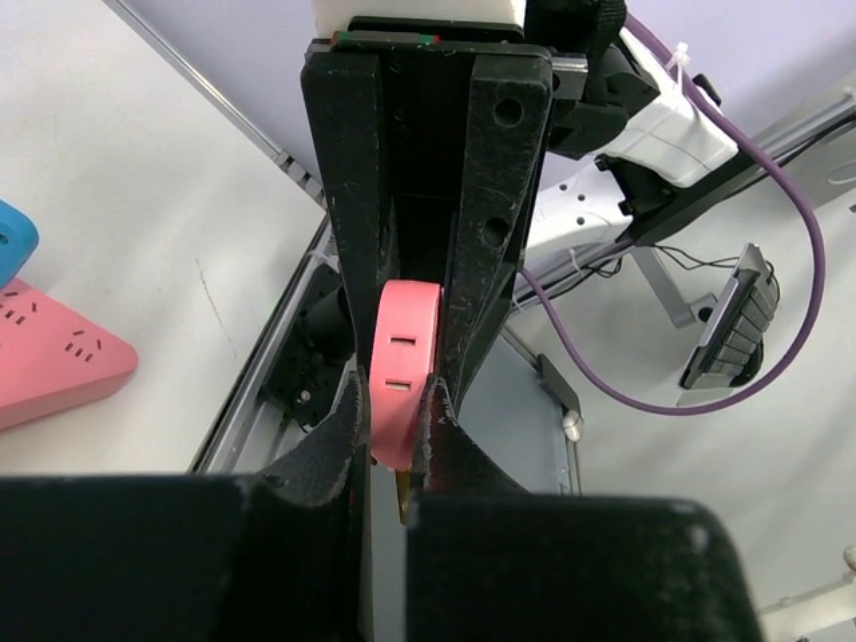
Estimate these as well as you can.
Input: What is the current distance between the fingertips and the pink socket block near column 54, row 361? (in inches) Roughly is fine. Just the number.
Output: 11
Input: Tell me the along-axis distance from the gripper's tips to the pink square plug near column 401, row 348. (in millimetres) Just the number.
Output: 6
